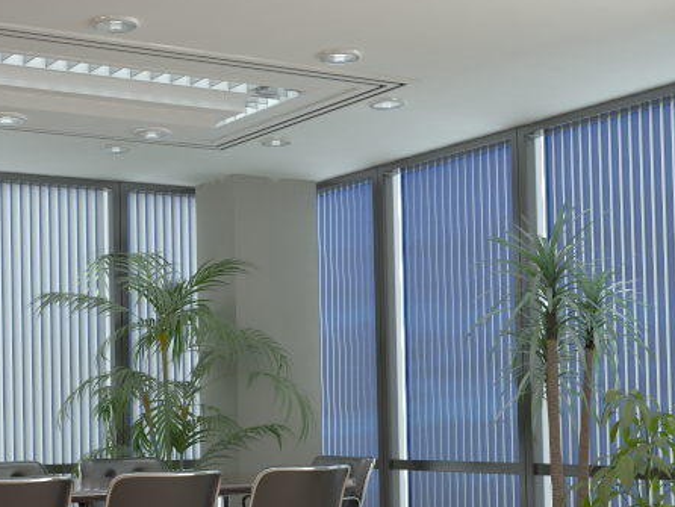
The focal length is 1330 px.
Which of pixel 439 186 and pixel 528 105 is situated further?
pixel 439 186

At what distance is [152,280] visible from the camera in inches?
430

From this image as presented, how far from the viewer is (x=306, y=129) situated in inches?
358

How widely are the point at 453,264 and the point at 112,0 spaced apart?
4.41m

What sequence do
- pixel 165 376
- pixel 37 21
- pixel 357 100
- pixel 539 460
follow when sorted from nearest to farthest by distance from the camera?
1. pixel 37 21
2. pixel 357 100
3. pixel 539 460
4. pixel 165 376

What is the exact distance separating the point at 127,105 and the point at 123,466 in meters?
2.61

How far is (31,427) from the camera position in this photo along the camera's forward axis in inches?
399

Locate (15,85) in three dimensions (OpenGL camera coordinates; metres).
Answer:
(-1.74, 0.92, -7.20)

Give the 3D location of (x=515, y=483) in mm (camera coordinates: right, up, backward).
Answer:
(1220, -1591, -9318)

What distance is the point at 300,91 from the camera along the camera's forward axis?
8088 mm

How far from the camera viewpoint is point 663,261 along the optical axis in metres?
8.44

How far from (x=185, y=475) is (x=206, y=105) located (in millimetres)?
2391

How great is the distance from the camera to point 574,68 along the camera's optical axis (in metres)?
7.83

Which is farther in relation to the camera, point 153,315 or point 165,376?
point 153,315

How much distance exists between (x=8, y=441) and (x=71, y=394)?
866mm

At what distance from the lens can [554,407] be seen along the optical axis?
7.76 meters

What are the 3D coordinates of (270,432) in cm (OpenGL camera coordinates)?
(-50, -134, -995)

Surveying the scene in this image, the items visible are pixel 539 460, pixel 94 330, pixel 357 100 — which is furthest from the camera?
pixel 94 330

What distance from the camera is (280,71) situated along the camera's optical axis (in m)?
7.55

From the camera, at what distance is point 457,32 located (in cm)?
699

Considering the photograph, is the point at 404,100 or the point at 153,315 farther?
the point at 153,315

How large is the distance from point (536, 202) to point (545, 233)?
22 cm

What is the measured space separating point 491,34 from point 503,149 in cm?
264
